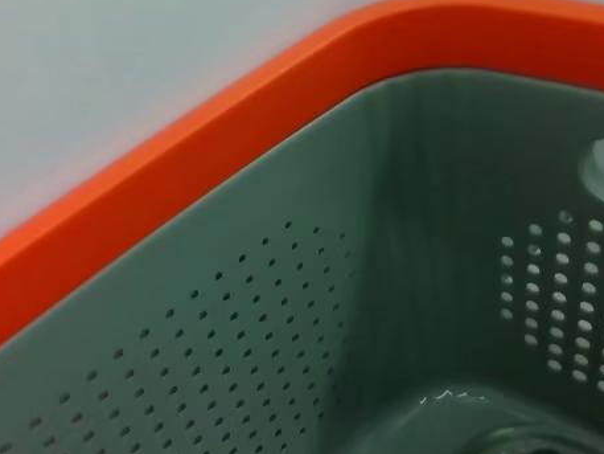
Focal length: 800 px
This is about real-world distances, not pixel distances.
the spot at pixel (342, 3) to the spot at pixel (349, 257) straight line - 9 cm
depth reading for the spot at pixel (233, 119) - 23 cm
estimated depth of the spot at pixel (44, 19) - 19 cm
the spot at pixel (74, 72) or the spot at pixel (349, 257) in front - the spot at pixel (74, 72)
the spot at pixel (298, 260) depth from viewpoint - 28 cm
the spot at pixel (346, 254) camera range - 29 cm
